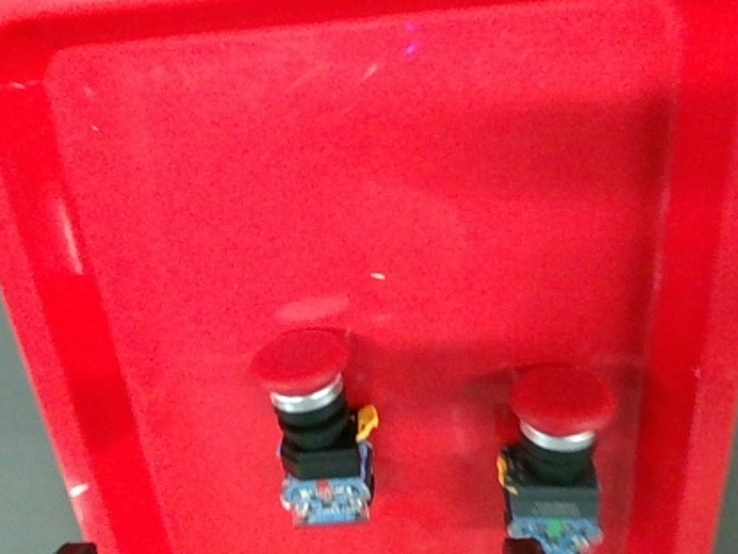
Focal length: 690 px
1. From this vantage point, how far off is point column 31, row 231 in centimetres? Roughly is fine.
25 centimetres.
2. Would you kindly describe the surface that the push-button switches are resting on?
They are resting on the smooth floor of a red tray with raised edges.
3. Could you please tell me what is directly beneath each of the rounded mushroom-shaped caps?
A silvery metal collar
4. Please report the distance between the lens and the tray seen at column 361, row 125. Give it in centimetres. Roughly is fine.
25 centimetres.
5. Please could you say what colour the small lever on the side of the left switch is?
The small lever is yellow.
6. Point column 703, row 517 or point column 449, row 490: which one is farther away from the camera?
Point column 449, row 490.
7. Tell me the distance from the camera to point column 389, row 459. Give it in centimetres. Roughly is fine.
30 centimetres.
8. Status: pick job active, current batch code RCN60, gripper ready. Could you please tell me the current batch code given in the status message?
RCN60
